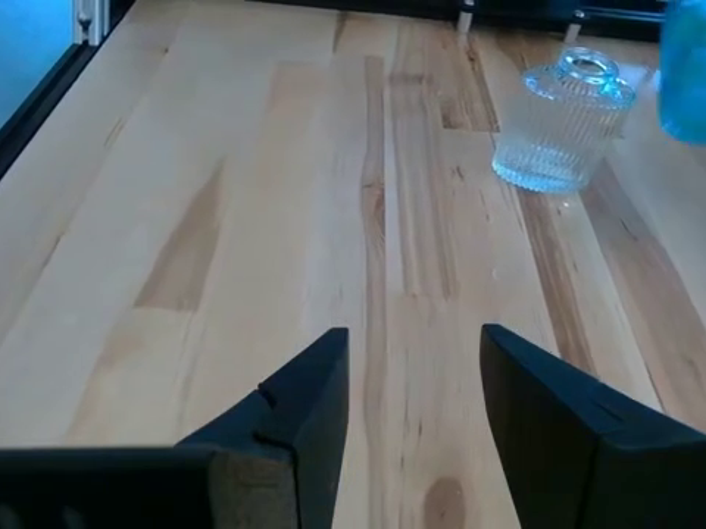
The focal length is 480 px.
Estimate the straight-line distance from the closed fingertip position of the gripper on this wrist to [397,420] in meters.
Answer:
0.113

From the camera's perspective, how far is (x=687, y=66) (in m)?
0.254

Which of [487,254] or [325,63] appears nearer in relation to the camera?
[487,254]

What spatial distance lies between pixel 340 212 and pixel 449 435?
5.64 inches

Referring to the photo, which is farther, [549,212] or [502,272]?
[549,212]

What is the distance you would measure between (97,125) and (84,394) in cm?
19.7

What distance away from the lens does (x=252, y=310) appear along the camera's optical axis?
241 millimetres

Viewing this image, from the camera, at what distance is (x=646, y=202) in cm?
31.5

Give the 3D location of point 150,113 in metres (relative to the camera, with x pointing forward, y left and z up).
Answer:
(0.337, 0.141, 0.106)

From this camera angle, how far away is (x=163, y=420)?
203 millimetres

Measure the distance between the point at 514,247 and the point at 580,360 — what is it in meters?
0.076

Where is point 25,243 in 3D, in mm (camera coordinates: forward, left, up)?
(258, 174, 11)

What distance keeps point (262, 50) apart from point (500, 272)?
280mm

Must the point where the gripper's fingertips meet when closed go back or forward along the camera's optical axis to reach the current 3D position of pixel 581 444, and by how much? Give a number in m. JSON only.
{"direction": "back", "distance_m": 0.047}

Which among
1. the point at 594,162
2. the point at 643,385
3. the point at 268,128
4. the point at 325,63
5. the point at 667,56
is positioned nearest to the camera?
the point at 643,385

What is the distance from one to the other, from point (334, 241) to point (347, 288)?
0.111 ft

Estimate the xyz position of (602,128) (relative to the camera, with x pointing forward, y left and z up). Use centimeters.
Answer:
(27.9, -15.0, 8.2)

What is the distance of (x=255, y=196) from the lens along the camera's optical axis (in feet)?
0.960

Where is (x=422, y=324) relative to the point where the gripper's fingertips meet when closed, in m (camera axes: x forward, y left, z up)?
(0.133, -0.021, -0.012)

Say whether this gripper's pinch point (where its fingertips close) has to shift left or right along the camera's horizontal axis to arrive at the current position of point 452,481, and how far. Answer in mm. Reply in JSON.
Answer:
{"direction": "right", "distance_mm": 26}

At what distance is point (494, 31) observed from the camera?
1.512 ft

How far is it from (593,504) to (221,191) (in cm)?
26.8

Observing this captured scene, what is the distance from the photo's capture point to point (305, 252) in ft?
0.877

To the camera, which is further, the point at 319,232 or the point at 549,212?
the point at 549,212

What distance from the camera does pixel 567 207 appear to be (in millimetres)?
306

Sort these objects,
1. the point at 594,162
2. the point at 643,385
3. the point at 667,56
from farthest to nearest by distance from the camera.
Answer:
the point at 594,162 > the point at 667,56 > the point at 643,385

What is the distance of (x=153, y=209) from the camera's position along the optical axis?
0.917 ft
